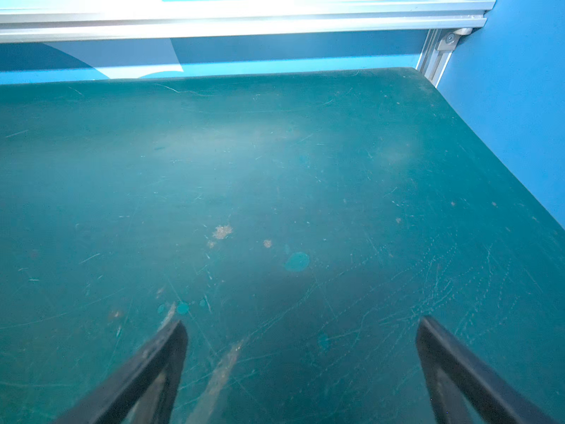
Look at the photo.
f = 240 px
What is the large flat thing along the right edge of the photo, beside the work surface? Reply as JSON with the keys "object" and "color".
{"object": "panel", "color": "blue"}
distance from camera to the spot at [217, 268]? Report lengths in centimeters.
19.2
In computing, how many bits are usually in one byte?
Eight bits
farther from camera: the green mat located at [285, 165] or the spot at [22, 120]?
spot at [22, 120]
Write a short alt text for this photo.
Two dark gripper fingers reach over an empty, scratched dark green surface with blue panels around it.
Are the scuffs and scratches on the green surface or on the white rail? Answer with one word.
Surface
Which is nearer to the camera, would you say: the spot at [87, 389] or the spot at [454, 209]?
spot at [87, 389]
